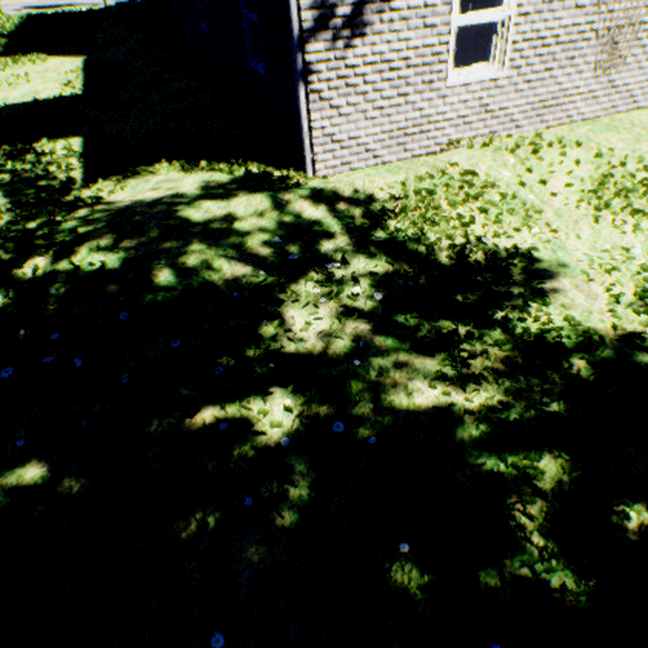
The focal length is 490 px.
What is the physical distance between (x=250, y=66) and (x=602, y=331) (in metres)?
7.47

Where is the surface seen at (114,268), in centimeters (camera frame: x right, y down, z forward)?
(-206, -56, 500)

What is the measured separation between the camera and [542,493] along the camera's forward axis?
10.3ft

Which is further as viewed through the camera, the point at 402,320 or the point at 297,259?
the point at 297,259

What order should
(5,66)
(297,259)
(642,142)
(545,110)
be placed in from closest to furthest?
(297,259) → (642,142) → (545,110) → (5,66)

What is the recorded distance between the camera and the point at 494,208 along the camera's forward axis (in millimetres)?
5717

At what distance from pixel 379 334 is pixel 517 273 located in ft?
5.70

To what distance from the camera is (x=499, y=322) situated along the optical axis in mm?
4470

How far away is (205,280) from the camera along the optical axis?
487 centimetres

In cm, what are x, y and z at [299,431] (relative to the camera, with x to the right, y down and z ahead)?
(-17, 79, 373)

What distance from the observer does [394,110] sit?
6.76 meters

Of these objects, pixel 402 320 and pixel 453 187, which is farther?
pixel 453 187

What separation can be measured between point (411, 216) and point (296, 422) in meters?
2.96

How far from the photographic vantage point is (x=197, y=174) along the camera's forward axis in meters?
7.04

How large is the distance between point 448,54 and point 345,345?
15.5 ft

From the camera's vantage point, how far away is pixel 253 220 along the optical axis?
218 inches

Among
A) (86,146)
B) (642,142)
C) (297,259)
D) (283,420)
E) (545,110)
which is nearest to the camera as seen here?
(283,420)

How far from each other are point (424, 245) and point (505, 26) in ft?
12.9

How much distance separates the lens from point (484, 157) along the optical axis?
650 cm

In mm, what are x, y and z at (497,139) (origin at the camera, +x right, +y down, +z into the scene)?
(2772, -2934, 7506)

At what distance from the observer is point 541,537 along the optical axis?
2.97m

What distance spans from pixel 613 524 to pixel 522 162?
500cm

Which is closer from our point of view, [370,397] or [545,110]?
[370,397]
